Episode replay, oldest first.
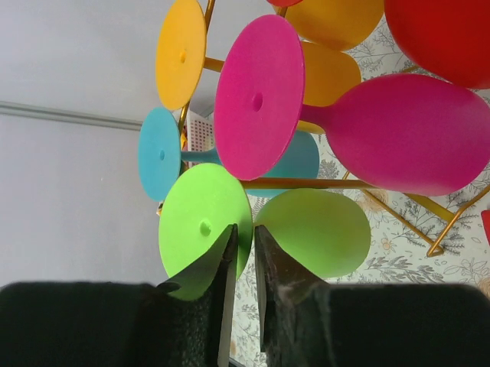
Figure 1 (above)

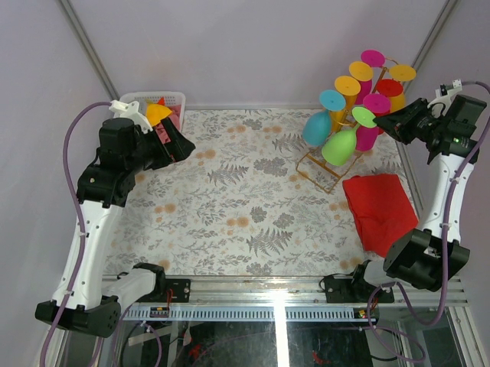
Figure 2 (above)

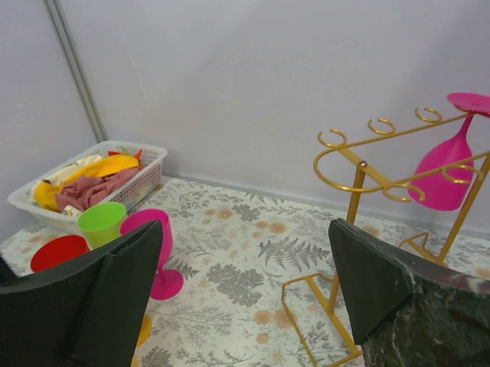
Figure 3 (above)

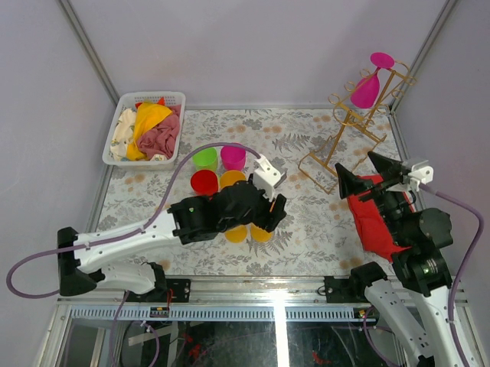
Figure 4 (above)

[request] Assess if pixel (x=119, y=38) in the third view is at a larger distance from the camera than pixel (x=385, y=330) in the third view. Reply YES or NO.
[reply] YES
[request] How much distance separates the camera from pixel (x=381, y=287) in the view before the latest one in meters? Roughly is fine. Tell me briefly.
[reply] Looks like 0.09 m.
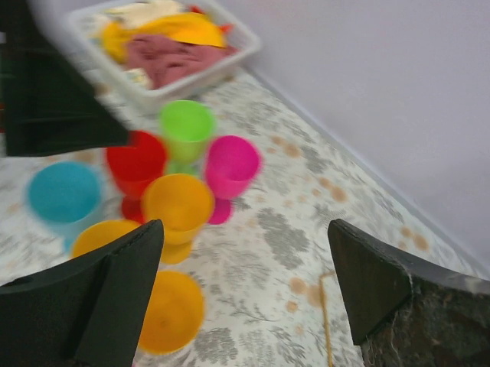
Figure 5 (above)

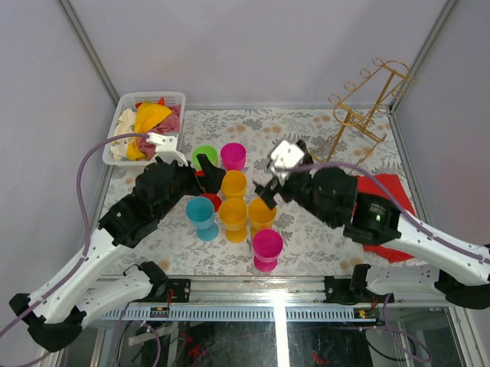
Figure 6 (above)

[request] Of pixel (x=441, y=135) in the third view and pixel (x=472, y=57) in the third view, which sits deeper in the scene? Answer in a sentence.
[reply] That would be pixel (x=441, y=135) in the third view.
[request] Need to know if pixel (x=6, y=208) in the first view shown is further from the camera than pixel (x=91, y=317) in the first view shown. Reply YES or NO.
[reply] YES
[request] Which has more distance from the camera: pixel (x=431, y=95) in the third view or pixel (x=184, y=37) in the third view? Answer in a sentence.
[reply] My answer is pixel (x=184, y=37) in the third view.
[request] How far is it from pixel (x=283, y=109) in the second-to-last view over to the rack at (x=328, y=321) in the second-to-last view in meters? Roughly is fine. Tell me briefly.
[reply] 0.50 m
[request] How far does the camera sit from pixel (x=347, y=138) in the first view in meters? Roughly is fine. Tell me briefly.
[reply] 0.17 m or so.
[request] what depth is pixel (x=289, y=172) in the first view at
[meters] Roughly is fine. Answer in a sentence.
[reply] I'd estimate 0.30 m.
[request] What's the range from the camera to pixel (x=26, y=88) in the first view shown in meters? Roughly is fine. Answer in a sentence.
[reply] The camera is 0.77 m from pixel (x=26, y=88) in the first view shown.
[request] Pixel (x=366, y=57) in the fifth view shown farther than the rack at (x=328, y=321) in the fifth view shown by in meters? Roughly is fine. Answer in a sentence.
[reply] Depth difference is 0.09 m.
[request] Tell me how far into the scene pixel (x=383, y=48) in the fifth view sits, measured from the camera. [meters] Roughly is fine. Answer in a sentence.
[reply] Its depth is about 0.58 m.
